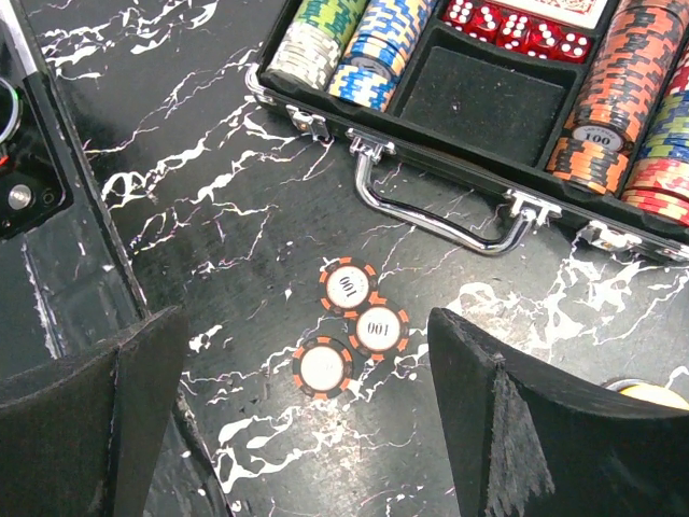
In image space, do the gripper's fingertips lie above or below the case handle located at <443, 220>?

Below.

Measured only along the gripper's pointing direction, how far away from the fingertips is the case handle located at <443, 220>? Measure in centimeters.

Roughly 13.0 cm.

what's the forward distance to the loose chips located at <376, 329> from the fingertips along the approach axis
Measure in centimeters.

Roughly 7.8 cm.

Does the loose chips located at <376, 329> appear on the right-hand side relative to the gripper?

Yep.

